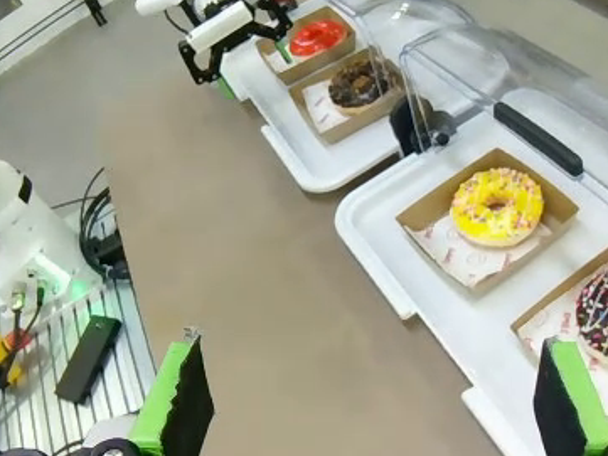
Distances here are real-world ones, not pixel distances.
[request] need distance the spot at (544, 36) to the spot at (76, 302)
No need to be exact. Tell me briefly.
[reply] My estimate is 76 inches.
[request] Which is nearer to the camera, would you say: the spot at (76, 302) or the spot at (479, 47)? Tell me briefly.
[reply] It looks like the spot at (479, 47) is nearer.
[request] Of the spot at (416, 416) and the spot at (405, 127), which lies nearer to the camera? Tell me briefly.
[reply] Pretty sure it's the spot at (416, 416).
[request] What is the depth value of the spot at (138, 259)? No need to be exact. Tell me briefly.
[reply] Around 32 inches.
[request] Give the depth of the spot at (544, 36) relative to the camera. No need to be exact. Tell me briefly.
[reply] I'd say 84 inches.
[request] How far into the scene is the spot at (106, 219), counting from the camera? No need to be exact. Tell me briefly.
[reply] Somewhere near 43 inches.
